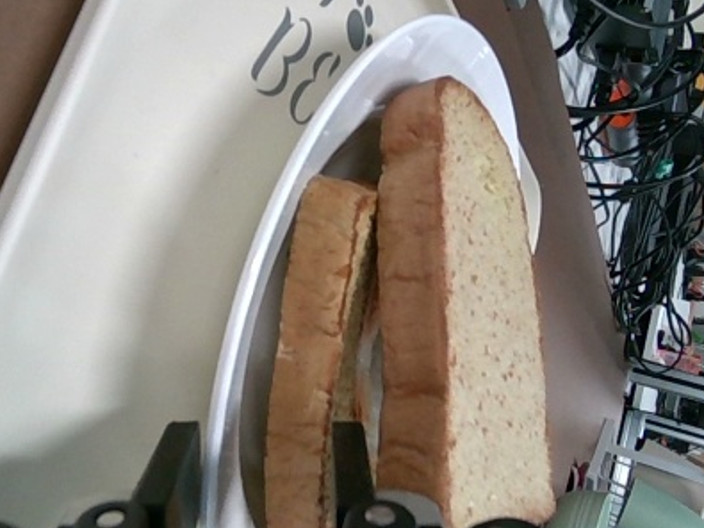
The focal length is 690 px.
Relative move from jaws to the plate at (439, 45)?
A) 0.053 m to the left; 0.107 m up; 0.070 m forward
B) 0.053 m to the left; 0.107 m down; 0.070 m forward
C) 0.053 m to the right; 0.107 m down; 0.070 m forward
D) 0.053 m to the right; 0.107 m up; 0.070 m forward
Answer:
D
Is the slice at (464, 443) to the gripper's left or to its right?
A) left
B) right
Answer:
B
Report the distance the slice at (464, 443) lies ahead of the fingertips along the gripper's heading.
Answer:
0.015 m
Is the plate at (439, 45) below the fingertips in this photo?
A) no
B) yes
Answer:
A
